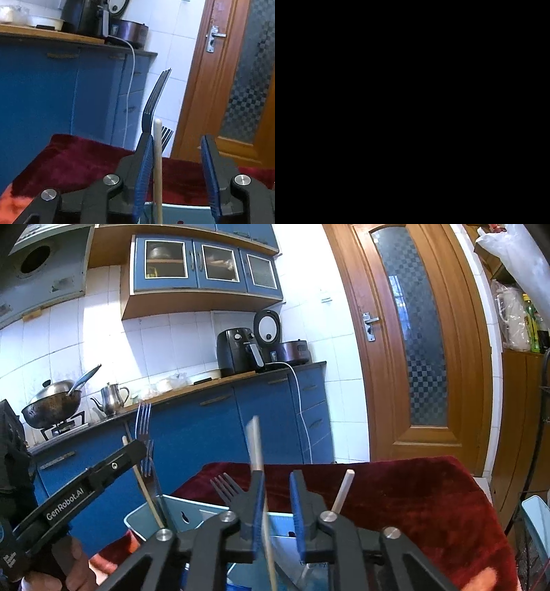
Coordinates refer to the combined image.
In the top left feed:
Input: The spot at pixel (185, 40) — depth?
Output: ~133.8 centimeters
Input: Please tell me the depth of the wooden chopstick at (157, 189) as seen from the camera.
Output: ~12.5 centimeters
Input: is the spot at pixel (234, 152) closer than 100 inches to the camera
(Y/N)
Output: Y
